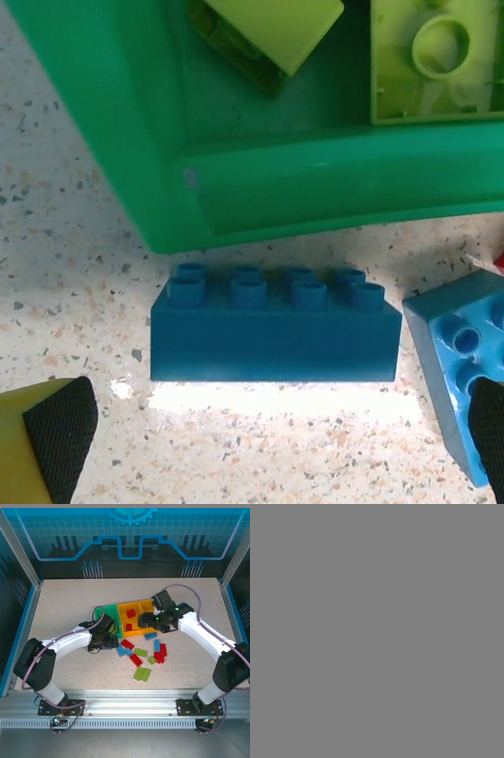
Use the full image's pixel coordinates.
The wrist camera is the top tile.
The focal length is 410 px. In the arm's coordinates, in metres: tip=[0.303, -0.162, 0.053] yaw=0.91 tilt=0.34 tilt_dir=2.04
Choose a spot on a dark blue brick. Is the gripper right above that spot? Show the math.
Dark blue brick: pixel (275, 331)
Going straight down, the gripper lands at: (276, 378)
Gap right in the image: about -0.001 m
Gap up in the image: about 0.012 m
Image right, in the arm's axes = (cos(yaw), sin(yaw)) = (cos(0.91), sin(0.91)) = (0.614, 0.790)
Image up, in the arm's axes = (-sin(yaw), cos(yaw)) = (-0.790, 0.614)
Move = gap right * image right + gap up * image up = -0.001 * (0.614, 0.790) + 0.012 * (-0.790, 0.614) = (-0.010, 0.007) m
New position = tip + move = (0.303, -0.162) + (-0.010, 0.007) = (0.293, -0.155) m
Distance to move = sqrt((-0.010)^2 + 0.007^2) = 0.012 m
Lined up (within 0.02 m)? 0.012 < 0.02, so yes
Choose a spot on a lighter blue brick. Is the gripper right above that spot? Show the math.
Lighter blue brick: pixel (476, 357)
Going straight down, the gripper lands at: (276, 378)
Gap right in the image: about 0.063 m
Gap up in the image: about -0.003 m
Image right, in the arm's axes = (cos(yaw), sin(yaw)) = (cos(0.91), sin(0.91)) = (0.614, 0.790)
Image up, in the arm's axes = (-sin(yaw), cos(yaw)) = (-0.790, 0.614)
Move = gap right * image right + gap up * image up = 0.063 * (0.614, 0.790) + (-0.003) * (-0.790, 0.614) = (0.041, 0.048) m
New position = tip + move = (0.303, -0.162) + (0.041, 0.048) = (0.344, -0.114) m
Distance to move = sqrt(0.041^2 + 0.048^2) = 0.063 m
Lined up (within 0.02 m)? 0.063 >= 0.02, so no
